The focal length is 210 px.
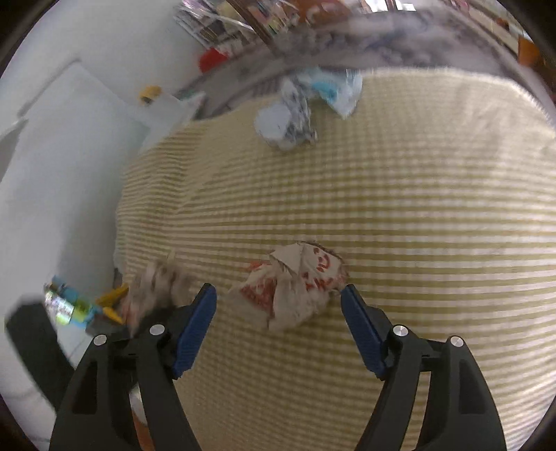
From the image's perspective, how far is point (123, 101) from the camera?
0.334 meters

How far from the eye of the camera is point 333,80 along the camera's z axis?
18.8 cm

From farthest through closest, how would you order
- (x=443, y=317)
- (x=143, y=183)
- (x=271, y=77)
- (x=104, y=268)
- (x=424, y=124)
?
(x=104, y=268) → (x=143, y=183) → (x=271, y=77) → (x=424, y=124) → (x=443, y=317)

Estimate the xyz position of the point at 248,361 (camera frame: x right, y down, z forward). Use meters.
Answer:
(-0.029, 0.127, 0.184)

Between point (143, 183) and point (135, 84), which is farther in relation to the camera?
point (135, 84)

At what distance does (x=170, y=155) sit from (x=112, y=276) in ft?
1.217

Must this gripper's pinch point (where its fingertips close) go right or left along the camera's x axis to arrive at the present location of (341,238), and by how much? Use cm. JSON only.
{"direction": "right", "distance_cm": 5.2}

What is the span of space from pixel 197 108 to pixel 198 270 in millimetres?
332

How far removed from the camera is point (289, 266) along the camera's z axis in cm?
12.9

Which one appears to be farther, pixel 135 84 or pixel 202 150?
pixel 135 84

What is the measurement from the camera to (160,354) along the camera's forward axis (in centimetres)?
6.1

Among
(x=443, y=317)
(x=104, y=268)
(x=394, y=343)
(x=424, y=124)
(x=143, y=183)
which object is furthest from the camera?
(x=104, y=268)

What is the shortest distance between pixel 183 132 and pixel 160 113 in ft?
0.348

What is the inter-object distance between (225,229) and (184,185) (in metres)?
0.142

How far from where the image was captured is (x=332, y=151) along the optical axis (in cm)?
19.9

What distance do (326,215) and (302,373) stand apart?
14.2 cm

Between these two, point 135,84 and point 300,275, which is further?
point 135,84

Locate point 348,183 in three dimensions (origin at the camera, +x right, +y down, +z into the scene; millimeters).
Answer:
(63, -46, 182)

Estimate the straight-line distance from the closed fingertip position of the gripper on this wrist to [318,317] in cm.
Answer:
5.8

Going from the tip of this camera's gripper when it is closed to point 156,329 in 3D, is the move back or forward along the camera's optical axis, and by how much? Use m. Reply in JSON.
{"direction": "back", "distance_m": 0.058}

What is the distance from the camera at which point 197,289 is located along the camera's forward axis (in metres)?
0.243

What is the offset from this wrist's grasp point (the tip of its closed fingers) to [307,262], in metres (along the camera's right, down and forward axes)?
(0.017, -0.019, 0.002)

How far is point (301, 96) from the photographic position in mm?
193

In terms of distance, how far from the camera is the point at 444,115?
14.2cm

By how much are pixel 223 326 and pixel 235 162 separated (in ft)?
0.664

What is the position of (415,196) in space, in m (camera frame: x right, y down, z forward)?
(0.113, -0.031, 0.149)

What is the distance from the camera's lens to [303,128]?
7.52 inches
